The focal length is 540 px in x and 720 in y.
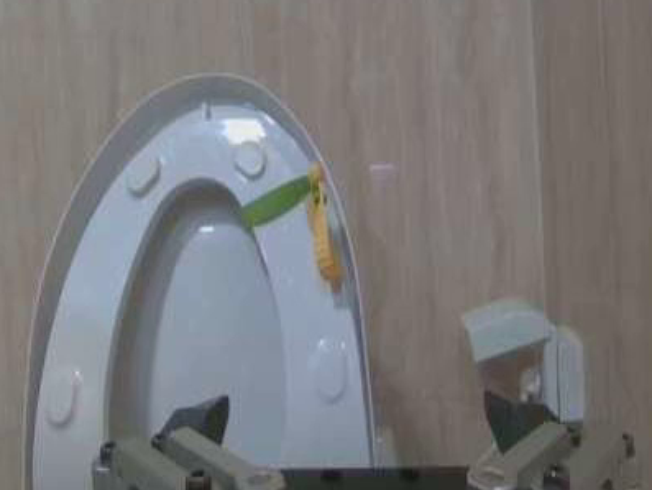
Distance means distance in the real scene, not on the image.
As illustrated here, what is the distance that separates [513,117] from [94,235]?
2.136 ft

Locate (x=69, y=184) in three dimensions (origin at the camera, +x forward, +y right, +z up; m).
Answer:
(0.936, -0.449, 0.079)

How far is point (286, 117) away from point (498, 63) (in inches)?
16.60

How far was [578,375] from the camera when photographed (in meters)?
0.706

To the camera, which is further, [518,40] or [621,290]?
[518,40]

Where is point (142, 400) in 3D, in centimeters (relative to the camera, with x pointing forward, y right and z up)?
(62.9, -21.7, -13.7)

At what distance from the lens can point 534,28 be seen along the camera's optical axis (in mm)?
855

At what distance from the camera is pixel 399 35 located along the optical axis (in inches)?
34.98

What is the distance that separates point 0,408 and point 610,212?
3.250 ft

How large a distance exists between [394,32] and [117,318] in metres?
0.558

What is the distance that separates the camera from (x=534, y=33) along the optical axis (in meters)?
0.856

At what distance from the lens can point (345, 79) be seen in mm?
901

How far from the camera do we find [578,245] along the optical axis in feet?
2.341

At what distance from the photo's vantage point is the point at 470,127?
88.3 centimetres

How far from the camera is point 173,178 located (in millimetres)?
642

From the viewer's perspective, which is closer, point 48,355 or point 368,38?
point 48,355

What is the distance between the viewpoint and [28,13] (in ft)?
3.089

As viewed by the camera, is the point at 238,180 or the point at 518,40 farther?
the point at 518,40

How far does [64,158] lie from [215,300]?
1.533 feet

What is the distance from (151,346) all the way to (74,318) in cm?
8.9

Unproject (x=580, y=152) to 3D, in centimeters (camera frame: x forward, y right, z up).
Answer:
(69.4, 33.7, 9.3)
